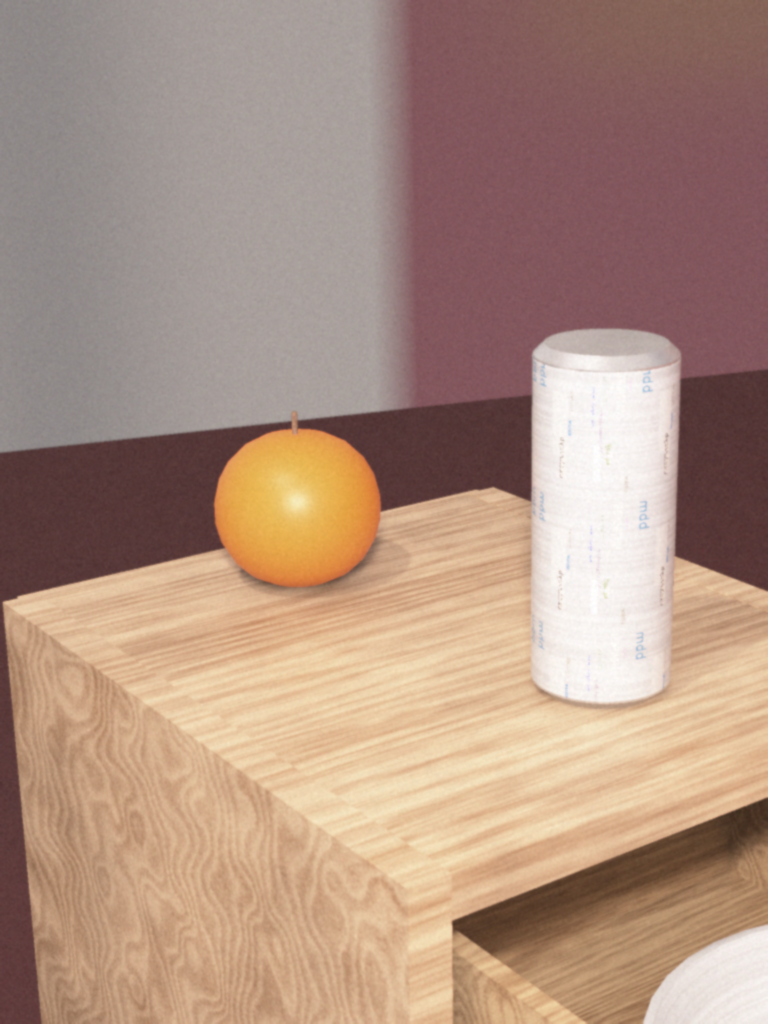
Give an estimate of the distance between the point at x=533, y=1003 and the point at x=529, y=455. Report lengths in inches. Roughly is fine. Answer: Estimated: 180 inches.
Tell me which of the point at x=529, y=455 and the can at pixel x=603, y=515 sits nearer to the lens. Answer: That would be the can at pixel x=603, y=515.
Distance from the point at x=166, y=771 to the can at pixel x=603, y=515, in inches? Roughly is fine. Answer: My estimate is 7 inches.
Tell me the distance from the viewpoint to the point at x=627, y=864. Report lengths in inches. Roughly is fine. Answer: Around 29 inches.
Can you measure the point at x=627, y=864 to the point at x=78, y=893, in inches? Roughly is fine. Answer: Straight line: 9 inches.
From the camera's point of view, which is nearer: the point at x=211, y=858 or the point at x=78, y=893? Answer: Pretty sure it's the point at x=211, y=858.
